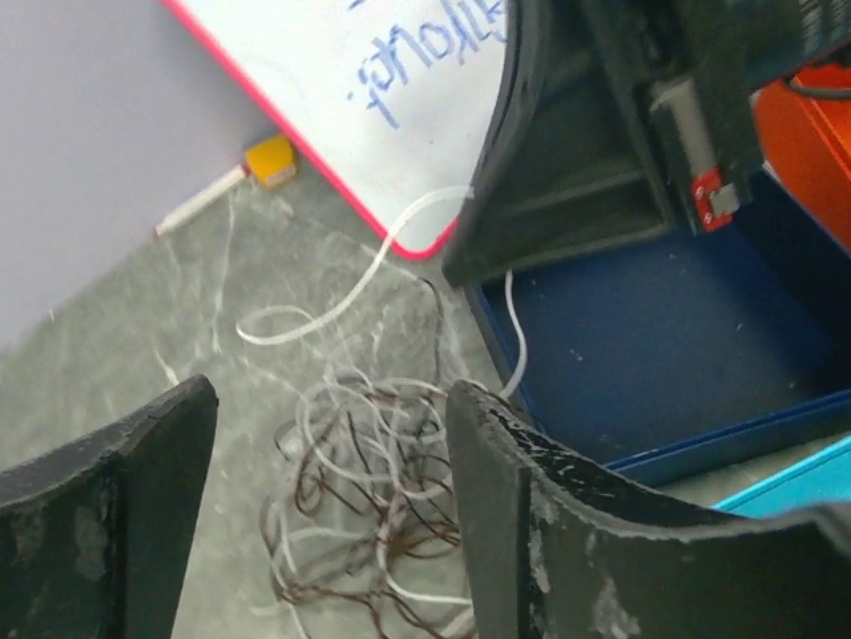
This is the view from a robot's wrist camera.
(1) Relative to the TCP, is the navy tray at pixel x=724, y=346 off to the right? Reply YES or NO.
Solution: YES
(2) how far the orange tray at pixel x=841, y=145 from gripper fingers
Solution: The gap is 36.7 cm.
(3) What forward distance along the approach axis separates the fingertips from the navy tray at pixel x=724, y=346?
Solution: 12.8 cm forward.
